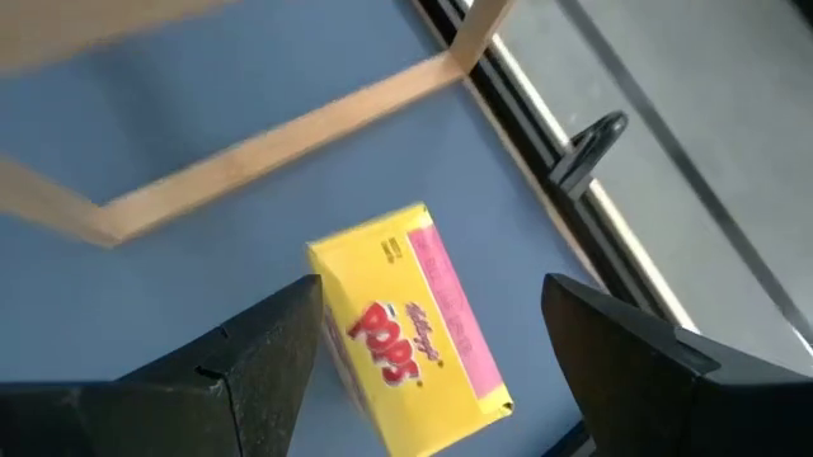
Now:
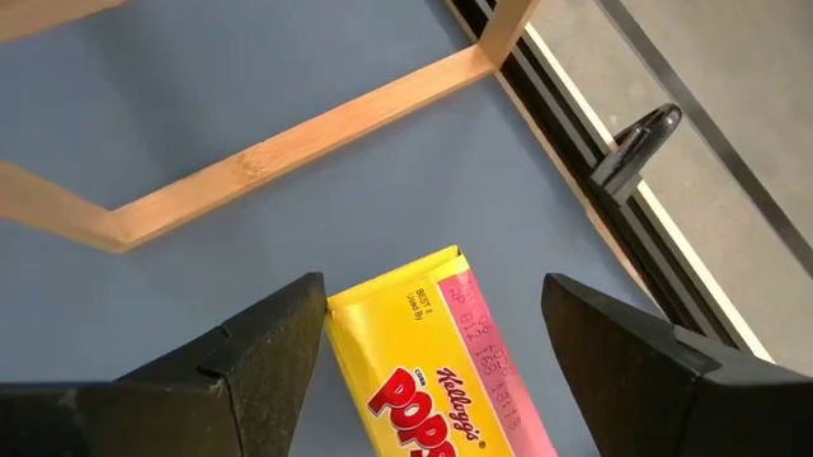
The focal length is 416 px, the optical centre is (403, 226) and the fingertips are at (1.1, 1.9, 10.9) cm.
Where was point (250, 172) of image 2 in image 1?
[236, 170]
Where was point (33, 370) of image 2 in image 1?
[29, 361]
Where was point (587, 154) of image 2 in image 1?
[546, 155]
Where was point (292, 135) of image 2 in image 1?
[276, 135]
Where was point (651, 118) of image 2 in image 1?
[601, 124]
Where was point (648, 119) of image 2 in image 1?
[599, 125]
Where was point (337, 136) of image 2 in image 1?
[317, 137]
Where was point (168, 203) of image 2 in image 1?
[157, 200]
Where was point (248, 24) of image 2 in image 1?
[234, 33]
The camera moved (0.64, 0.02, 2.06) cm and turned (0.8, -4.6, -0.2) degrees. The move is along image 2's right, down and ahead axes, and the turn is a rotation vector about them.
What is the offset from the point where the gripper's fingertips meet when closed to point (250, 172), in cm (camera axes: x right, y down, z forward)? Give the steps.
Match in image 1: (236, 170)
Lens distortion: small
Corrected for the turn = (236, 170) rotated by (-0.8, 4.6, 0.2) degrees = (274, 177)
Shift in x = 274 - 250 = 24 px
Pixels from centre = 274 - 403 = -129 px
Depth = (focal length · move right - pixels from centre · move ahead) / shift = (416 · 0.64 - (-129) · 2.06) / 24 = (266.24 - (-265.74)) / 24 = 531.98 / 24 = 22.2 cm
Right of the camera = (x - centre x) · depth / focal length = (250 - 403) · 22.2 / 416 = -8.2 cm
Down from the camera = (y - centre y) · depth / focal length = (172 - 226) · 22.2 / 416 = -2.9 cm
Offset = (right, down, depth) - fingertips = (-8.2, -2.9, 22.2) - (1.1, 1.9, 10.9) = (-9.3, -4.8, 11.3) cm
Between the fingers? no
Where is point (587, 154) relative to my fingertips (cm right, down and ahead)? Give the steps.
Match in image 1: (546, 155)
Lens distortion: small
Corrected for the turn = (546, 155) rotated by (-0.8, 4.6, 0.2) degrees = (584, 159)
Shift in y = 159 - 154 = 5 px, too small to triangulate
Estimated depth ≈ 25.7 cm
Right of the camera = (x - centre x) · depth / focal length = (587 - 403) · 25.7 / 416 = 11.4 cm
Down from the camera = (y - centre y) · depth / focal length = (154 - 226) · 25.7 / 416 = -4.4 cm
Offset = (right, down, depth) - fingertips = (11.4, -4.4, 25.7) - (1.1, 1.9, 10.9) = (10.3, -6.3, 14.8) cm
Between the fingers? no
